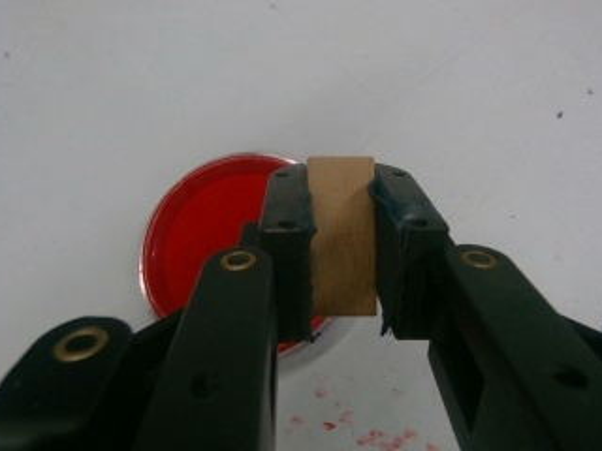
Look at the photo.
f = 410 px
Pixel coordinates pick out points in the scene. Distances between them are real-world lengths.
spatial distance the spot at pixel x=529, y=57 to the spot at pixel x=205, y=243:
161 mm
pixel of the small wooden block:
x=343, y=233
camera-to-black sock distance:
not in this picture
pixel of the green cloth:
not found
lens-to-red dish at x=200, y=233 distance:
157 mm
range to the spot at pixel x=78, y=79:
192 mm
